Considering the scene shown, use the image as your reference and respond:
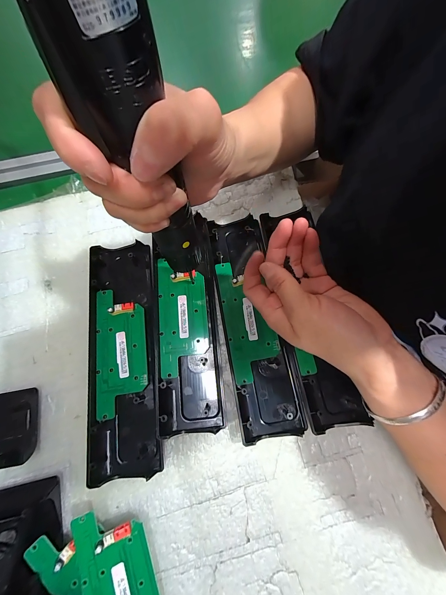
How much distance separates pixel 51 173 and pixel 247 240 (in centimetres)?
30.4

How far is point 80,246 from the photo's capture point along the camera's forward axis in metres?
0.302

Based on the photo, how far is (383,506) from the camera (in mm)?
225

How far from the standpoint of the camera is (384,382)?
0.539 ft

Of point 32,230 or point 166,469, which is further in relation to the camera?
point 32,230

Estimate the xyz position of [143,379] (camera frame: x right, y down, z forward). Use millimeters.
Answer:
(-85, 88, 250)

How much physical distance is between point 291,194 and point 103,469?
1.270 feet

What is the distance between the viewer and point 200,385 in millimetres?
255

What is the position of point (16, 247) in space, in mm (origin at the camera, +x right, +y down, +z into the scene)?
(-266, -65, 303)

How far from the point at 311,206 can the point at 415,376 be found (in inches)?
36.63

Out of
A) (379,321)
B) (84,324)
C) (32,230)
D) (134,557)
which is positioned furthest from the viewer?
(32,230)

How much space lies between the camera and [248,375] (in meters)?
0.248

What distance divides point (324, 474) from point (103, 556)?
211 mm

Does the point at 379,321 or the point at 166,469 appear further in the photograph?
the point at 166,469

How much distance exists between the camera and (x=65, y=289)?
29.0cm

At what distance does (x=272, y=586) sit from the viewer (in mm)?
211

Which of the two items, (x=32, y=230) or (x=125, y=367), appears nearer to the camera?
(x=125, y=367)

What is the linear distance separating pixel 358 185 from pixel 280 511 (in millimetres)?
341

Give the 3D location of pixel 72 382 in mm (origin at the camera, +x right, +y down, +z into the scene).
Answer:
(-166, 94, 259)

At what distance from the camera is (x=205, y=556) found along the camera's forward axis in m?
0.218

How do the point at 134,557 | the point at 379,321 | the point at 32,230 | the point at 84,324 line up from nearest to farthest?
the point at 379,321, the point at 134,557, the point at 84,324, the point at 32,230

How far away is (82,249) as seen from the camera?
0.300 metres

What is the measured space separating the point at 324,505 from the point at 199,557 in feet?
0.418
